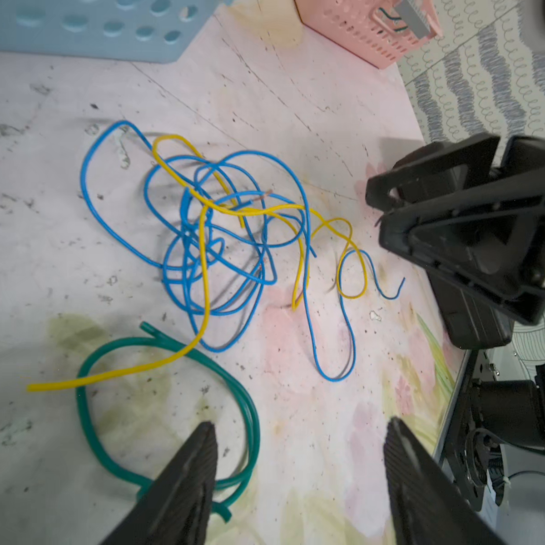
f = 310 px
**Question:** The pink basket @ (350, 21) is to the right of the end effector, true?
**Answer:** yes

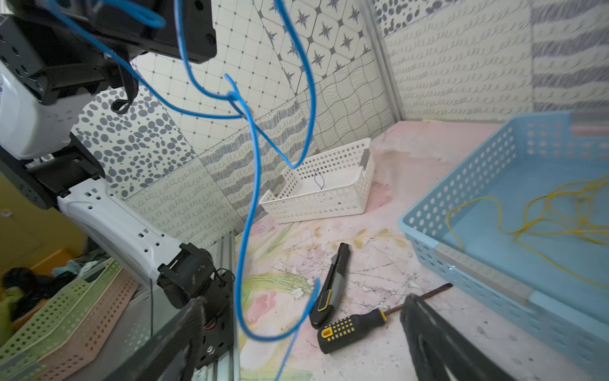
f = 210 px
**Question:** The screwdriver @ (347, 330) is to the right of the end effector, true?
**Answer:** yes

